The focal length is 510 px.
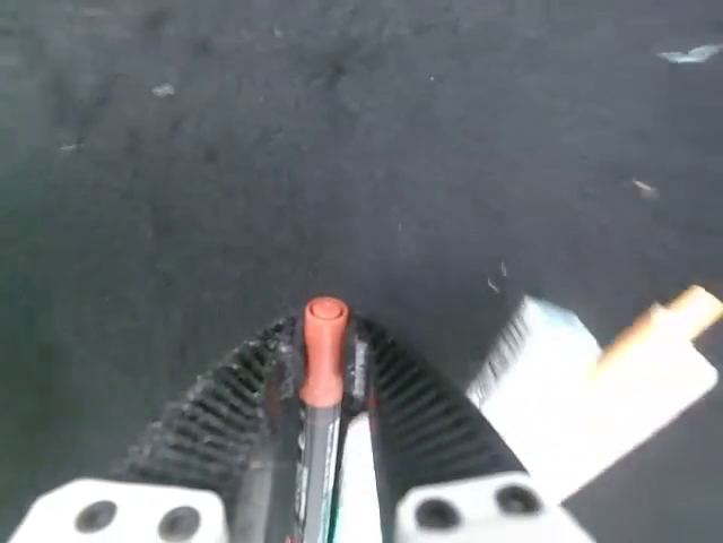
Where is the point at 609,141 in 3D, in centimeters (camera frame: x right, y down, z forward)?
(6.1, -2.9, 12.3)

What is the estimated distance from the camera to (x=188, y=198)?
13.1 cm

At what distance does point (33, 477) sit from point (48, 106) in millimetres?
125

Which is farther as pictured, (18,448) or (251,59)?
(18,448)

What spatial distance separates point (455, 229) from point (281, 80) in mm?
56

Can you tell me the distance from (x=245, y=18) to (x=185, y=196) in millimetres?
45

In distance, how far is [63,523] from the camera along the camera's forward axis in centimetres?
7.1

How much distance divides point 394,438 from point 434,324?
58mm

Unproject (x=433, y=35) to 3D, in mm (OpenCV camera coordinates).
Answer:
(18, -51, 114)

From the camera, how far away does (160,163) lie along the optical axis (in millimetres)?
127

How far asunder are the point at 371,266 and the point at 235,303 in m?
0.04

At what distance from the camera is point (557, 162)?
0.13 metres

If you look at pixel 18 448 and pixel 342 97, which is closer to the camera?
pixel 342 97

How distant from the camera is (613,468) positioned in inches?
6.62

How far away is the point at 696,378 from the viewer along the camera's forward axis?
5.61 inches

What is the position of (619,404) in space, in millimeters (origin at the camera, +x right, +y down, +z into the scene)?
(74, 39, 143)

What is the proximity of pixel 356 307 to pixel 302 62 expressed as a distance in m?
0.07

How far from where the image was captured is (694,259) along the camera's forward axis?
0.447ft

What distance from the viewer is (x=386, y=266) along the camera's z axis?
13.8 cm

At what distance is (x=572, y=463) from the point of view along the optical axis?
151 mm
